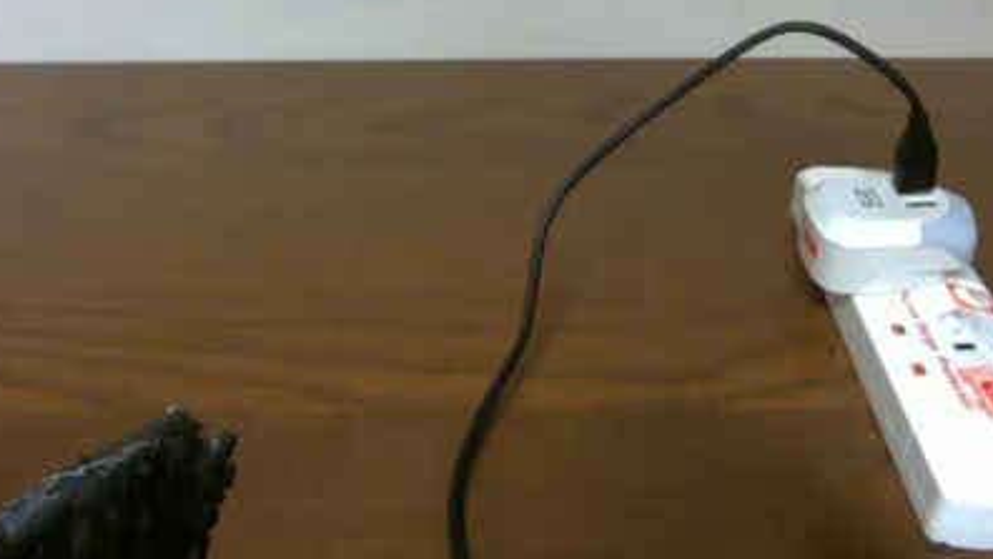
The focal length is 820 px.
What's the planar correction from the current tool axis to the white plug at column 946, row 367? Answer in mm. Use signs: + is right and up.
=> +129, -116
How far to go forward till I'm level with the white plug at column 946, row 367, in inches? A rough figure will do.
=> 7
